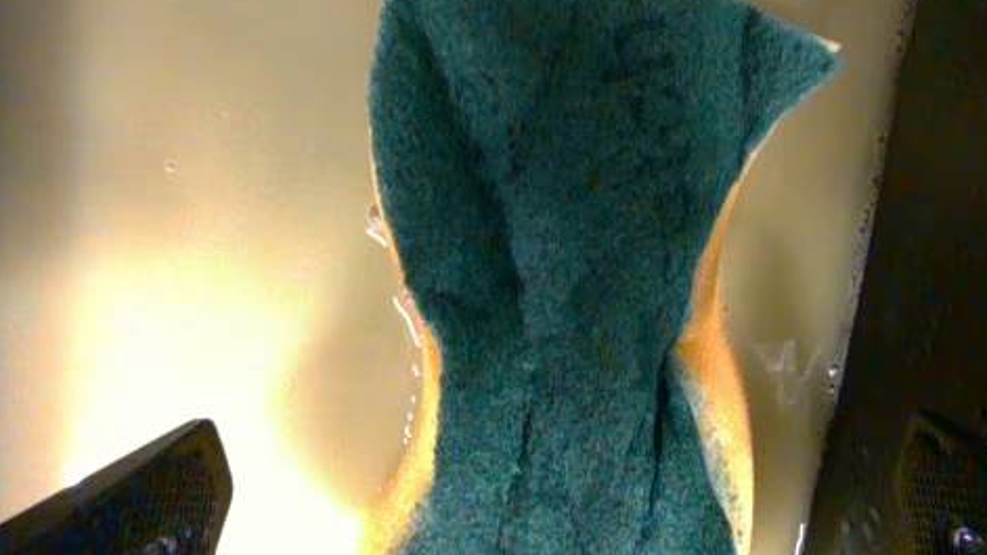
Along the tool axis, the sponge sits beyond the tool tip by 3 cm.
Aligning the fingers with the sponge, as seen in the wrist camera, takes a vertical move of 4 cm up.
